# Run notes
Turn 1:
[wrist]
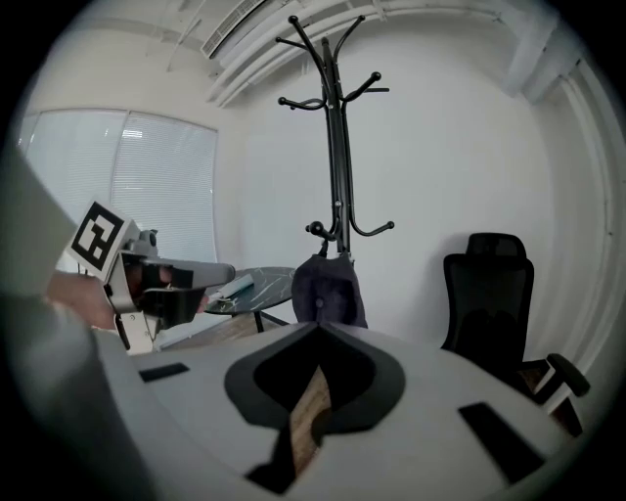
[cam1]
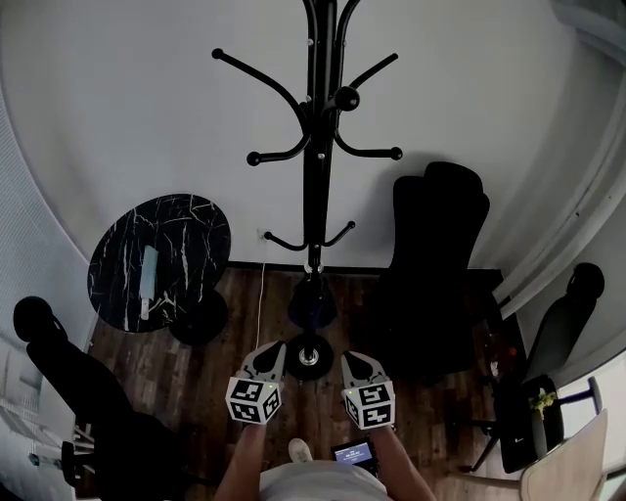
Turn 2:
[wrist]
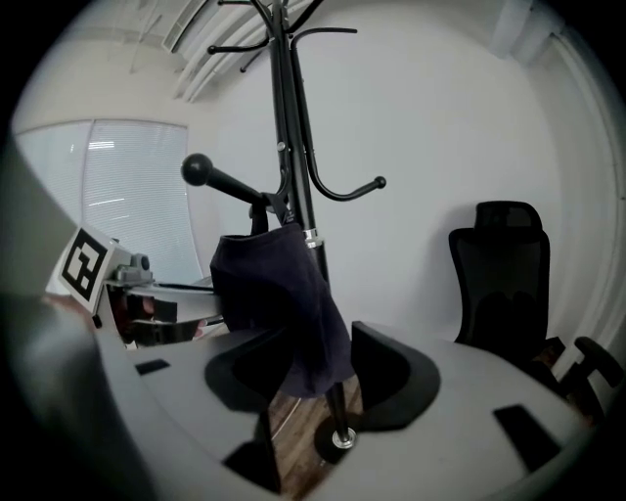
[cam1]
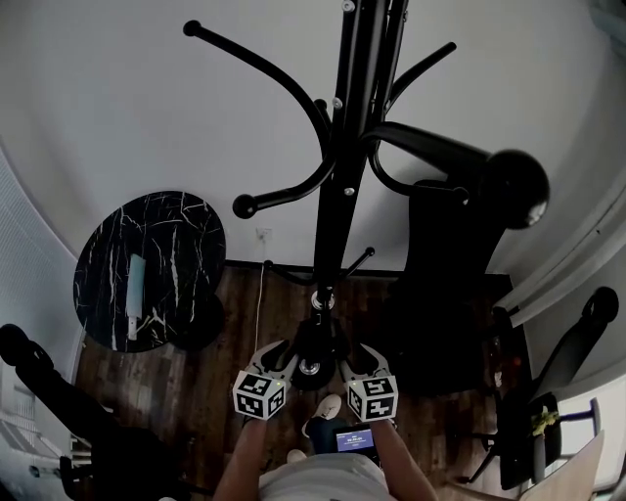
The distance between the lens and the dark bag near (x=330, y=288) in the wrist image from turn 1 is 10.0 in.
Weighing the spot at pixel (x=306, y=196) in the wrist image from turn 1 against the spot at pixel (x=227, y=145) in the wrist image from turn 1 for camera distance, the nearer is the spot at pixel (x=306, y=196) in the wrist image from turn 1.
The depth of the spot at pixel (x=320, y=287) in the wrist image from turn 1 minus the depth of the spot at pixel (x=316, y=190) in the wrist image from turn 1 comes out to -31.2 in.
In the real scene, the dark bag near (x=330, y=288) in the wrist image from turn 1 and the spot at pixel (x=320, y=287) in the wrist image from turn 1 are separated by 0.8 in, point to point.
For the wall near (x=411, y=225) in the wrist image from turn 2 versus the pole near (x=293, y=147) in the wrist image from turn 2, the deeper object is the wall.
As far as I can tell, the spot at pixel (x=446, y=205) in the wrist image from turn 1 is 24.8 in from the camera.
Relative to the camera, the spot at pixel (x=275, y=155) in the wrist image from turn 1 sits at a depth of 48.2 in.
